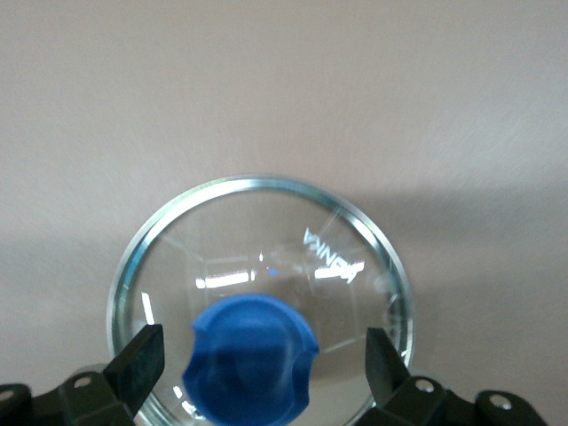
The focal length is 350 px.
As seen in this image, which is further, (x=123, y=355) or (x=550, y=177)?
(x=550, y=177)

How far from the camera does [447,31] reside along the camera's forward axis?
0.194m

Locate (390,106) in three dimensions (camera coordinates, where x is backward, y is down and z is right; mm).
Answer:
(-195, -63, 59)

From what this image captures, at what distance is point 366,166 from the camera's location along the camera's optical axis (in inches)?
7.75

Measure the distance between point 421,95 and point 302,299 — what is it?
0.135m

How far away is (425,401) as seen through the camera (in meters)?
0.099

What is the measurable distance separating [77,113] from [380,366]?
207 mm

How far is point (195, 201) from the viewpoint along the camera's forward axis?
198mm

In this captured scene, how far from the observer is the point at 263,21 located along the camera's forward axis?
0.640 ft

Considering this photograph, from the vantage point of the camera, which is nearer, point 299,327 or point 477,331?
point 299,327

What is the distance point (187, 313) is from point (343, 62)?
170 mm

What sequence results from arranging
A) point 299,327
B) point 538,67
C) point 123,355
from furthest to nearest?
point 538,67, point 299,327, point 123,355

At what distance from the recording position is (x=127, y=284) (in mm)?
200

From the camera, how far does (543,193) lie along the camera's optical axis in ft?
0.642

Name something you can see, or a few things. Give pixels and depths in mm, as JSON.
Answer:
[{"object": "blue knob", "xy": [253, 359], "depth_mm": 146}]

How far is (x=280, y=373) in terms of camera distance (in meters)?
0.145

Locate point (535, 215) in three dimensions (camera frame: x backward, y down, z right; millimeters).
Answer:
(-196, -1, 143)

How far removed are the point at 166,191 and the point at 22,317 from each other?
115 millimetres
